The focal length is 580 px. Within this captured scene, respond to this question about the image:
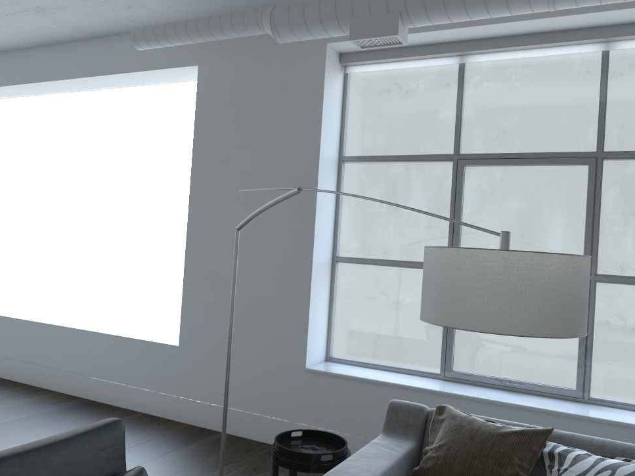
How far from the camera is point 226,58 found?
461 centimetres

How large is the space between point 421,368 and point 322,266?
42.2 ft

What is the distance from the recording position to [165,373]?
474 cm

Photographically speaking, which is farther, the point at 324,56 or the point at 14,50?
the point at 14,50

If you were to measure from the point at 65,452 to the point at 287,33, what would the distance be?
103 inches

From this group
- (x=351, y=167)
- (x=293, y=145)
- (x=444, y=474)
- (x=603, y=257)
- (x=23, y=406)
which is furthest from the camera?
(x=603, y=257)

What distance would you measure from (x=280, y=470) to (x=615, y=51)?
19518 millimetres

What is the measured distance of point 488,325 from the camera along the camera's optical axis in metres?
1.39

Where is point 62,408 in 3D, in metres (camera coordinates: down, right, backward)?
(1.40, -2.10, -4.80)

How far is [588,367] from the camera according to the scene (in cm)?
362

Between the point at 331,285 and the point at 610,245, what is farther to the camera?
the point at 610,245

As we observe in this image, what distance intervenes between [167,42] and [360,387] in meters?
2.73

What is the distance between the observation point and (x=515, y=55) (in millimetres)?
3892

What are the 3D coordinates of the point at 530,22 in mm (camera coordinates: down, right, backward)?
(-1336, 1323, -3610)

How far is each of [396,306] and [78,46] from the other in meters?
12.4

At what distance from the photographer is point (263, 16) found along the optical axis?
3648 millimetres

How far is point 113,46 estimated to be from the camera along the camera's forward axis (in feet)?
17.0

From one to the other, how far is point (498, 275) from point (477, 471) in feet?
4.84

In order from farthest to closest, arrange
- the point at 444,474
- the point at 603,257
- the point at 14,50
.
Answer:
the point at 603,257 > the point at 14,50 > the point at 444,474

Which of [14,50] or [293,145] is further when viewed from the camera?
[14,50]

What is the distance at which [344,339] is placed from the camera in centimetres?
1584

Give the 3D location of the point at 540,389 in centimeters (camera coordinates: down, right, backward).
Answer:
(98, 144, -374)

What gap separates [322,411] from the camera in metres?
4.08
